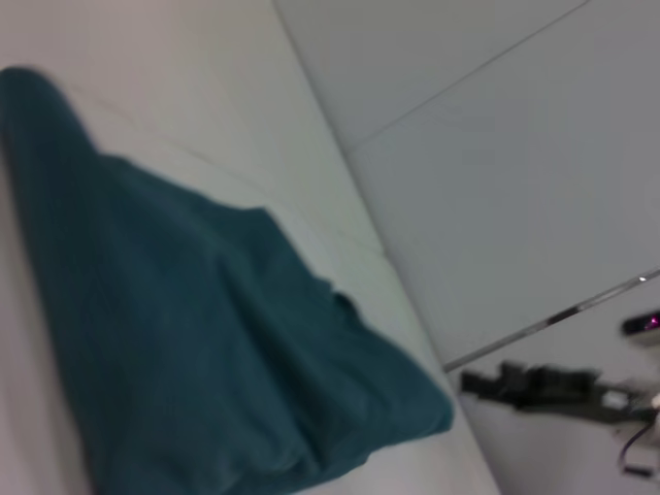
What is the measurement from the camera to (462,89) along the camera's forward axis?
3.074 ft

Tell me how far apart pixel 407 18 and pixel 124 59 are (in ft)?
2.023

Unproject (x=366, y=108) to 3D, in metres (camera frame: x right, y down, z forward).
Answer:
(0.069, -0.228, 1.003)

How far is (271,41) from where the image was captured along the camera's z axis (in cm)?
96.9

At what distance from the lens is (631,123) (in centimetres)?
82.7

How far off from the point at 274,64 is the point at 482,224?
375 millimetres

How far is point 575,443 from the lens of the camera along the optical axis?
80.2 cm

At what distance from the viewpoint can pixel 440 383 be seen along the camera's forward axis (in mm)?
847

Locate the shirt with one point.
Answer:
(206, 340)

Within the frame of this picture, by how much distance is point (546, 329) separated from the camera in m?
0.836

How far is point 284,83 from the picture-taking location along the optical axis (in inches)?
35.52

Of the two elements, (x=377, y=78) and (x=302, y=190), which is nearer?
(x=302, y=190)

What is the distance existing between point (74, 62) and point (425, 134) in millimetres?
619

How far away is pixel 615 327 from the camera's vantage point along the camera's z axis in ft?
2.621

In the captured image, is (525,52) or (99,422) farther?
(525,52)

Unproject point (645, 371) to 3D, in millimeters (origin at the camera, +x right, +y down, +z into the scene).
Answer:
(394, 147, 777)

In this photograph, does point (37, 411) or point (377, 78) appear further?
point (377, 78)

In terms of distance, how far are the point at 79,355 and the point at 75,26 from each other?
27.7cm
